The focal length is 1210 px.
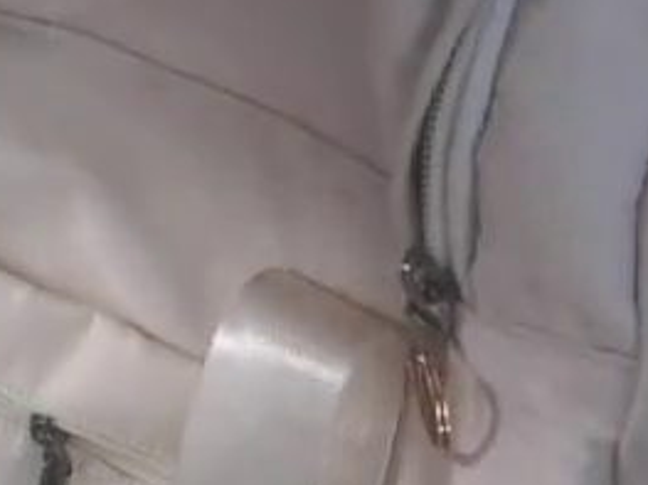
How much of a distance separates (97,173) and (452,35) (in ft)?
0.405

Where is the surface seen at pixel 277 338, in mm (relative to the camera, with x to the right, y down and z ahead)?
(-10, 21, 270)

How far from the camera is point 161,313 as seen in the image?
12.03 inches

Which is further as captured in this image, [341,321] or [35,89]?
[35,89]

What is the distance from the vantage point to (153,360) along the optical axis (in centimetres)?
30.7

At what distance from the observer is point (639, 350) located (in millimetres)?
207

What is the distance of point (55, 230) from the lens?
0.320m

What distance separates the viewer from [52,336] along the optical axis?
12.61 inches

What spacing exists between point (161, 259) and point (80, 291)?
0.029 metres

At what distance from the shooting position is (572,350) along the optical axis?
0.214 metres

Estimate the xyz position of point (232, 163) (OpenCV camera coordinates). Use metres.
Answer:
(-0.023, -0.020, 0.305)

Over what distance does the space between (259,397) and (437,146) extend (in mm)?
78

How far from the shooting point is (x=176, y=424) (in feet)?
0.995

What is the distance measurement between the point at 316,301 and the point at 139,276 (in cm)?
5.9

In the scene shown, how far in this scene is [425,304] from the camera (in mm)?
234

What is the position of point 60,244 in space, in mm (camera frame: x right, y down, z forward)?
(-70, 0, 320)

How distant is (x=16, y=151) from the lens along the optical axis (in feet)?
1.059

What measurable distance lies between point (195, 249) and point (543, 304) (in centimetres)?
11.1

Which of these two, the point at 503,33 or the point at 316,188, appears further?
the point at 316,188

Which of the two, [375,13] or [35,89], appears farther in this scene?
[35,89]

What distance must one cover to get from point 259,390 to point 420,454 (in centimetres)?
4.0
